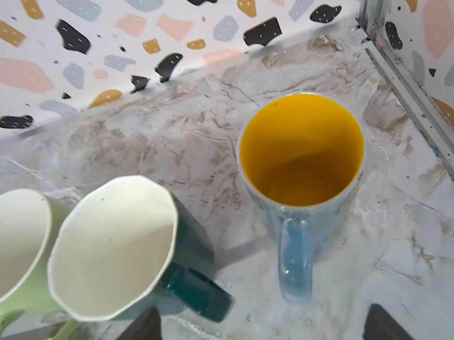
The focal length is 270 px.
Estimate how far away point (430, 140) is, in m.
0.289
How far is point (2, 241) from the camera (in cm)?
21.2
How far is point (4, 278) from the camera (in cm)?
20.9
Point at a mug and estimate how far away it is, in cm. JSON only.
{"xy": [283, 132], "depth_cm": 21.9}
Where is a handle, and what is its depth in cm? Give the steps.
Location: (204, 297)
Opposite edges: (166, 270), (228, 313)
Size in pixels = √((228 - 166)² + (313 - 270)²) = 75 px
Physical size ≈ 4.4 cm
Depth = focal length × physical size / size in pixels = 270 × 4.4 / 75 = 15.8 cm
